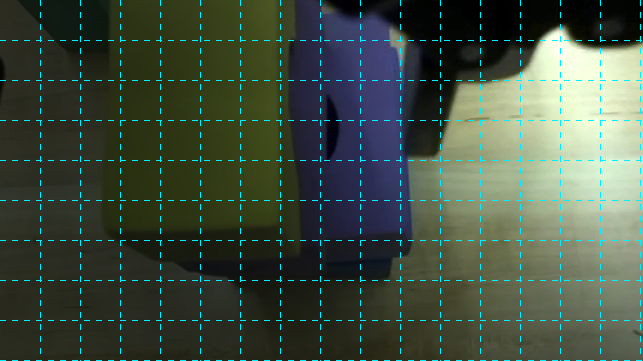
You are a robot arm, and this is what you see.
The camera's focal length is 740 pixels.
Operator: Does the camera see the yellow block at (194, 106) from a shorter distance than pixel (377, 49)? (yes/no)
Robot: Yes.
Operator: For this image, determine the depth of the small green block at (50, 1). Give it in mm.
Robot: 315
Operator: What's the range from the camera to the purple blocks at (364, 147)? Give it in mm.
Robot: 224
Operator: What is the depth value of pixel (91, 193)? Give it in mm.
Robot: 346
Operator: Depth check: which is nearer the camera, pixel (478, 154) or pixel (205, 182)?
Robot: pixel (205, 182)
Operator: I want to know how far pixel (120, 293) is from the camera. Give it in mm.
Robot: 333
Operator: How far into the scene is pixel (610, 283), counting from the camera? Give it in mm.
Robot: 320
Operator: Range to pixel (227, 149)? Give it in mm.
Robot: 158
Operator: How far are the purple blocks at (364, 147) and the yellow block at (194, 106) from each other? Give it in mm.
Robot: 76
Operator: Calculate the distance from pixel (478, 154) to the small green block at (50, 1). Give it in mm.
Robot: 198
